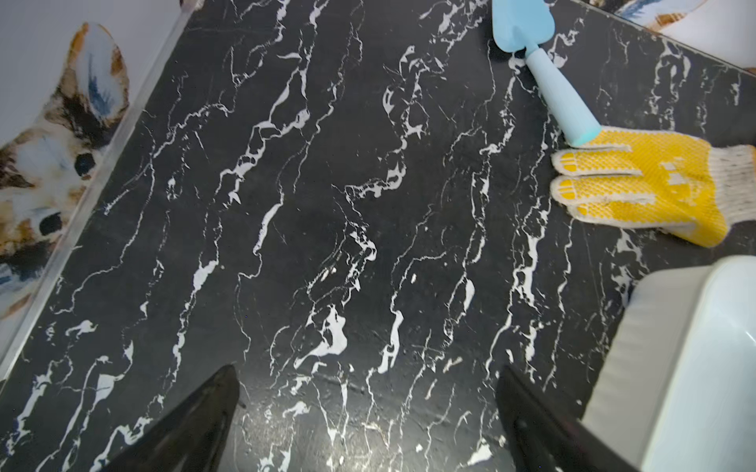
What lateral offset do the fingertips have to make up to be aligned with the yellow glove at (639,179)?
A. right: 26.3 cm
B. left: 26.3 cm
A. right: 26.3 cm
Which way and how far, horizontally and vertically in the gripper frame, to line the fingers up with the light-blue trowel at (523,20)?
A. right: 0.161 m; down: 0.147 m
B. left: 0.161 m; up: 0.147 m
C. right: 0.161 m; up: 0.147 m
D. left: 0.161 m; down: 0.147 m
C. right: 0.161 m; up: 0.147 m
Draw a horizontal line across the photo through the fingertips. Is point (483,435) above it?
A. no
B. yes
A. no
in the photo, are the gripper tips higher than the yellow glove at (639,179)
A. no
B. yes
A. no
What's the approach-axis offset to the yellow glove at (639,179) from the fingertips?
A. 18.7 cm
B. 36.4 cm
A. 18.7 cm
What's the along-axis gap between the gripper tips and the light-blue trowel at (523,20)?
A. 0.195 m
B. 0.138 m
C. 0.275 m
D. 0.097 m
C. 0.275 m
